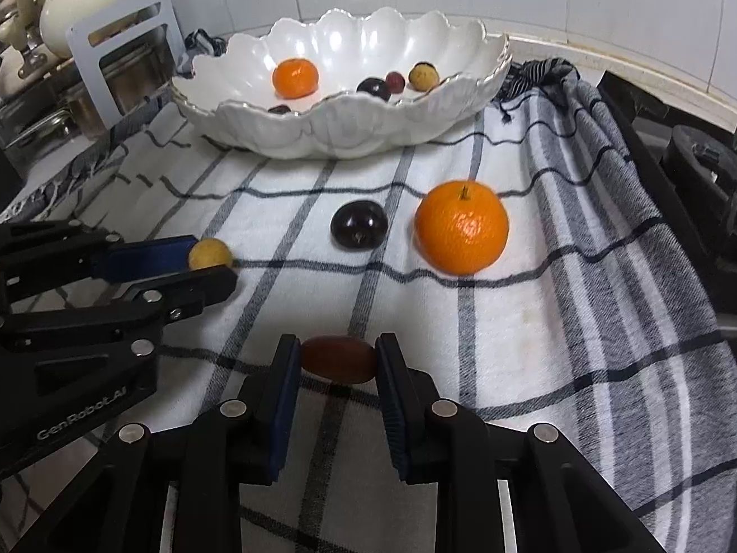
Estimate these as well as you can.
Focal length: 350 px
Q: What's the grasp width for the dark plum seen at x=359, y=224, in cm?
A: Somewhere near 2.9 centimeters.
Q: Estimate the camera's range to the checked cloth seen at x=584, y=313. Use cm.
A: I'd estimate 11.8 centimeters.
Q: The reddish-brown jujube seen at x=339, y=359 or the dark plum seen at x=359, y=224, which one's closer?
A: The reddish-brown jujube, I think.
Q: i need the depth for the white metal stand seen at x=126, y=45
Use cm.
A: 32.8 centimeters from the camera.
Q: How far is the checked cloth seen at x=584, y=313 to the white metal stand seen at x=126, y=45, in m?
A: 0.525 meters
